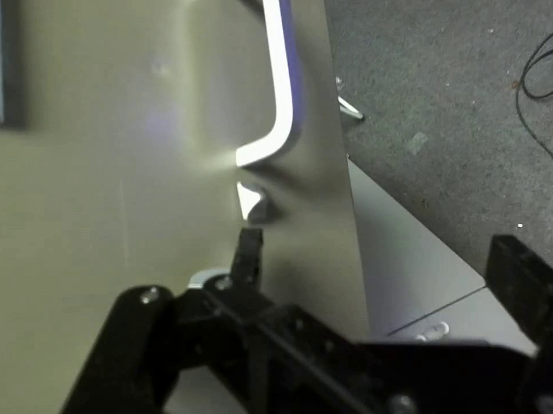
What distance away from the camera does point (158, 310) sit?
0.340 feet

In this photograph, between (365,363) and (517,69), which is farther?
(517,69)

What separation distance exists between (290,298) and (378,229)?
2.631 ft

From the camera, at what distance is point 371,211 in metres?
1.038

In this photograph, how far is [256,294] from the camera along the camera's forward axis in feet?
0.366

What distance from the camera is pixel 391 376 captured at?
2.94 inches

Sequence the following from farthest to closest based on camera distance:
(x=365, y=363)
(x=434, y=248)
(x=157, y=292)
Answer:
(x=434, y=248) → (x=157, y=292) → (x=365, y=363)

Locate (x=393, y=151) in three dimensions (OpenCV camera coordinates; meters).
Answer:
(0.378, -0.180, 1.355)

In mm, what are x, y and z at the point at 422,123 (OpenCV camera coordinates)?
(454, -261, 1304)

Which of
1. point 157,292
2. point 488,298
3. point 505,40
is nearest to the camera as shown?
point 157,292

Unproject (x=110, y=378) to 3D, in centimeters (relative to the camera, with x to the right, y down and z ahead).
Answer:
(-3.2, 3.3, 8.3)

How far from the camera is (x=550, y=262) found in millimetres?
1081

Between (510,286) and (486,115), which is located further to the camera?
(486,115)

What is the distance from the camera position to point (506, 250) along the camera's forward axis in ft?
0.468

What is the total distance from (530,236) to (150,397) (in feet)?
4.083

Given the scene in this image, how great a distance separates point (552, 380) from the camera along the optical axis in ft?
0.239

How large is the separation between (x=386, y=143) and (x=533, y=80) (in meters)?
0.436

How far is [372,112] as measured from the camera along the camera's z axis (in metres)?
1.410

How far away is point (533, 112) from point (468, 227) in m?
0.352

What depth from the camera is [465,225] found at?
121.1cm

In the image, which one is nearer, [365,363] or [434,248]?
[365,363]

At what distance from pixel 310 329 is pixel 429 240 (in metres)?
1.075

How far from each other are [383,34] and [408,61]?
0.139 metres
